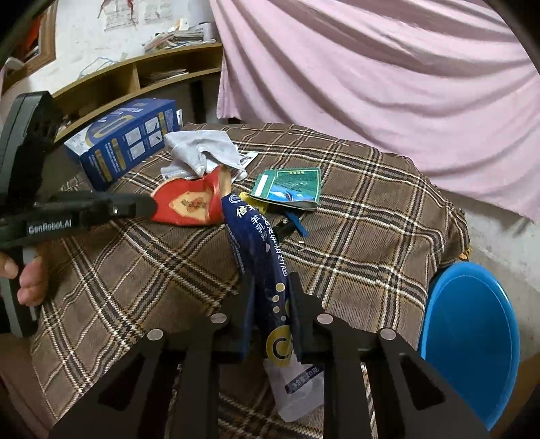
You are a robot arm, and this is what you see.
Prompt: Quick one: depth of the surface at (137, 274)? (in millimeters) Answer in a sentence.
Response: From the lens, the surface at (137, 274) is about 135 mm away.

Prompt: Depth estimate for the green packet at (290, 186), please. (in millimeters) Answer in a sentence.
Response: From the viewpoint of this photo, the green packet at (290, 186) is 196 mm away.

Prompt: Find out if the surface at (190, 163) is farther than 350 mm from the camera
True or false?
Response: false

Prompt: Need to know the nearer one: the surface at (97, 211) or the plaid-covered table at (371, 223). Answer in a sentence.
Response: Weighing the surface at (97, 211) against the plaid-covered table at (371, 223) for camera distance, the nearer is the surface at (97, 211).

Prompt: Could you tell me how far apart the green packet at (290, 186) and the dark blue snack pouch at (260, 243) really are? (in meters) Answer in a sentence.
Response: Between the green packet at (290, 186) and the dark blue snack pouch at (260, 243), the distance is 0.098 m.

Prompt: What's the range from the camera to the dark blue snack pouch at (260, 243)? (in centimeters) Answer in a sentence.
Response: Along the camera's viewing axis, the dark blue snack pouch at (260, 243) is 11.4 cm out.

